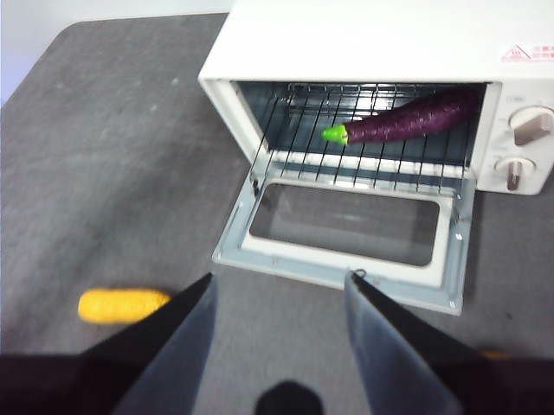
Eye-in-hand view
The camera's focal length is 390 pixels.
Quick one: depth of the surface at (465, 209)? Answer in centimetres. 43.9 cm
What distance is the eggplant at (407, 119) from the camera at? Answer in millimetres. 427 mm
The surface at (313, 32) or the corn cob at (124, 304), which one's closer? the surface at (313, 32)
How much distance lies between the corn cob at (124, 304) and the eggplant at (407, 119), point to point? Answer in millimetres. 408 mm
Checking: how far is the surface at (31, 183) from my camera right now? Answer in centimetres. 71.6 cm
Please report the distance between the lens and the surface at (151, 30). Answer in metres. 0.859 m
